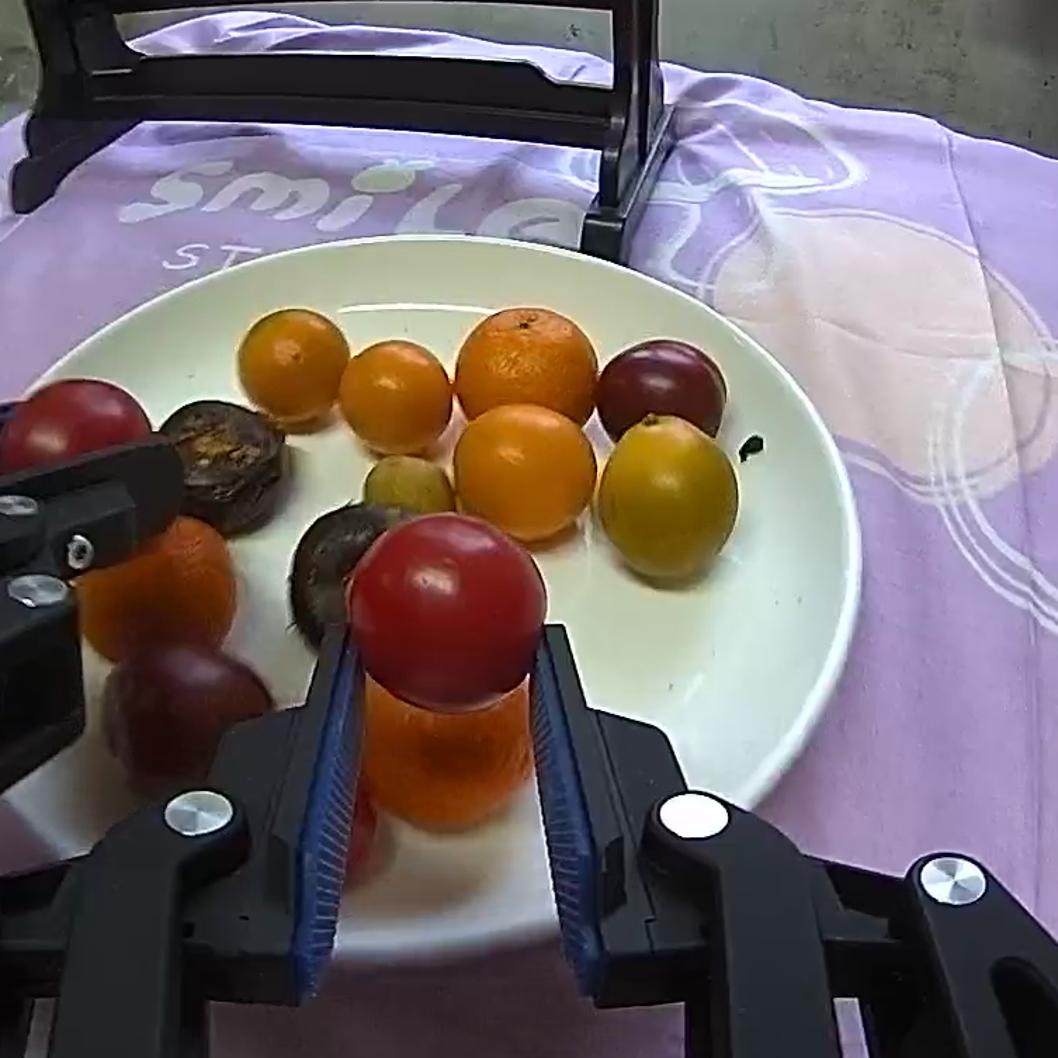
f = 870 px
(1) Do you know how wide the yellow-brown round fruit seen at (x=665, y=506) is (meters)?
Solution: Approximately 0.037 m.
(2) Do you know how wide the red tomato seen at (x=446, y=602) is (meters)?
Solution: Approximately 0.027 m.
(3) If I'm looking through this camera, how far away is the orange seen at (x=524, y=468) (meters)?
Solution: I'd say 0.227 m.
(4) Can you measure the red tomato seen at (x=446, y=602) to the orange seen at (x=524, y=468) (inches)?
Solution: I'd say 4.7 in.
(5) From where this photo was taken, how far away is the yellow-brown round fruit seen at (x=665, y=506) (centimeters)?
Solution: It's about 21.4 cm away.
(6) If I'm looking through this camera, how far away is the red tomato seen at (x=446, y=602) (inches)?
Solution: Approximately 4.3 in.
